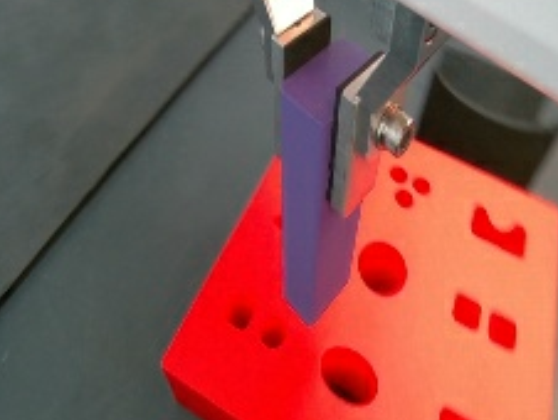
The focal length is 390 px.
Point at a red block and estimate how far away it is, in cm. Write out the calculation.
Pixel: (416, 408)
Edges: (178, 333), (555, 357)
Span in pixels = √((555 − 178)² + (357 − 333)²) = 378 px
Physical span ≈ 25.0 cm
Depth = focal length × physical span ÷ span in pixels = 390 × 25.0 ÷ 378 = 25.8 cm
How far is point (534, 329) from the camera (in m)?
0.266
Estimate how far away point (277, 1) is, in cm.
11.9
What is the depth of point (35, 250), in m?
0.322
